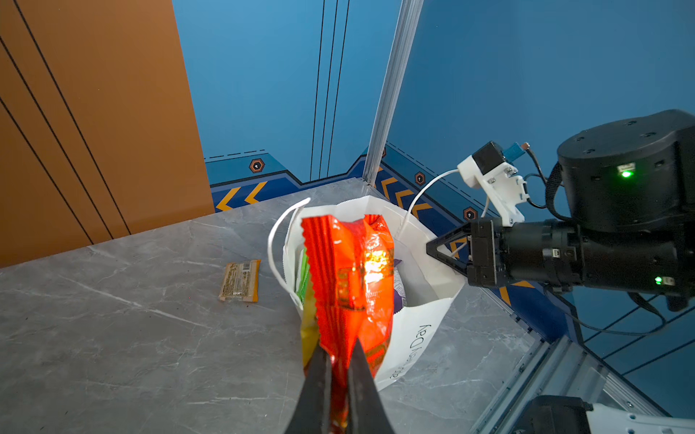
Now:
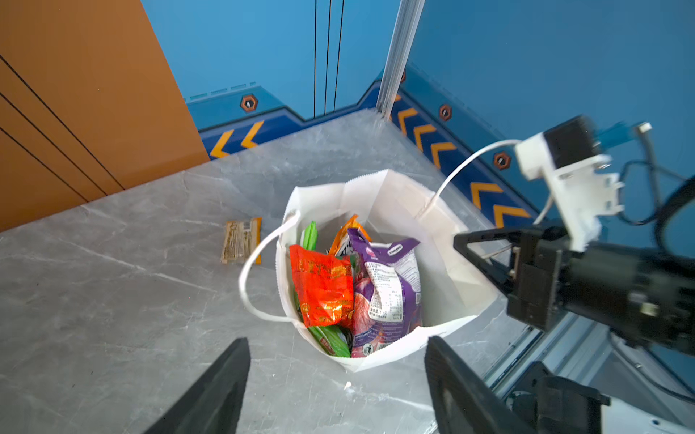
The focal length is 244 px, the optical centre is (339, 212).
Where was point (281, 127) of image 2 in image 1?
[282, 187]
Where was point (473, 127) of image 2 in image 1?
[443, 189]
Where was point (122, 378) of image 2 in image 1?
[99, 419]
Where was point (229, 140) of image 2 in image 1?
[235, 195]
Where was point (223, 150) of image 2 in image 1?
[228, 204]
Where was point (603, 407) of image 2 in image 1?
[587, 413]
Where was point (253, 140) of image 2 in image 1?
[256, 197]
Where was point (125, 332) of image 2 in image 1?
[111, 368]
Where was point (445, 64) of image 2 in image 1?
[416, 142]
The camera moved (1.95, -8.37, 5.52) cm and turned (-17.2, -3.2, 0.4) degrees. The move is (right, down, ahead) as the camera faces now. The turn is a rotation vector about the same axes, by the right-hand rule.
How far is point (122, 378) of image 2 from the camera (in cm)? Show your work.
In image 1: (99, 419)
Lens distortion: small, but non-square pixels can throw off triangulation
Depth by eye ≈ 39.1 cm
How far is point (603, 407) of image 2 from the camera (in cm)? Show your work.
In image 1: (587, 413)
Lens distortion: small, but non-square pixels can throw off triangulation
Depth by eye ≈ 30.1 cm
